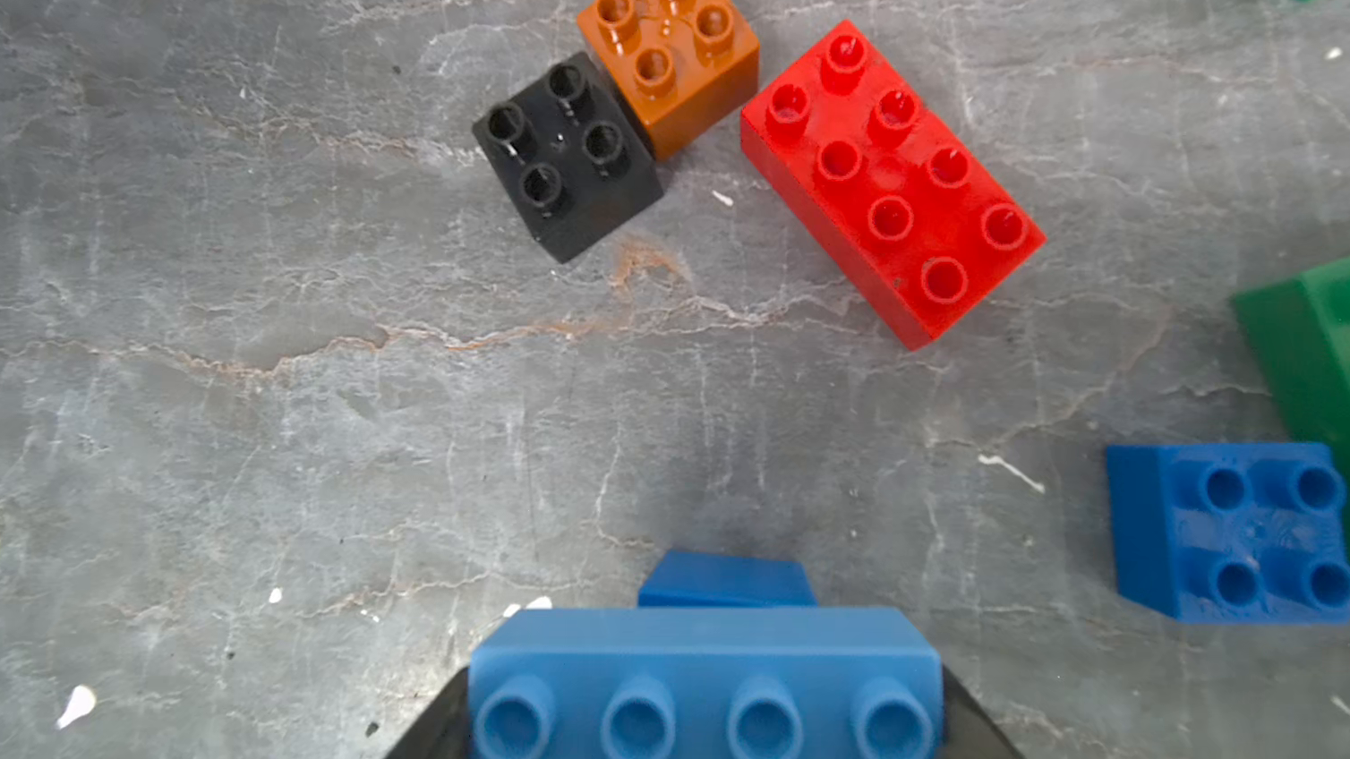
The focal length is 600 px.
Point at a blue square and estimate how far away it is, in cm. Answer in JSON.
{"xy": [1231, 552], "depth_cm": 11.3}
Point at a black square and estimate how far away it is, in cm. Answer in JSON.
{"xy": [568, 154], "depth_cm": 13.7}
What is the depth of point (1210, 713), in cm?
12.9
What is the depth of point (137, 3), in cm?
17.3
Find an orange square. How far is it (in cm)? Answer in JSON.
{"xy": [676, 46], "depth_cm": 13.7}
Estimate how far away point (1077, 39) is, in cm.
15.0
